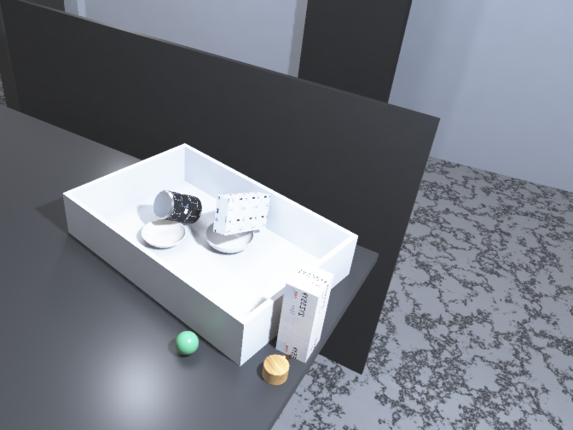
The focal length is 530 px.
* **deeper object, the bowl at (x=164, y=233) vs the ball at (x=187, y=342):** the bowl
* **deeper object, point (x=126, y=242) vs point (x=276, y=247):** point (x=276, y=247)
* **deeper object, the box at (x=240, y=212) vs point (x=169, y=152):** point (x=169, y=152)
* **deeper object, point (x=164, y=145) vs point (x=478, y=329):** point (x=478, y=329)
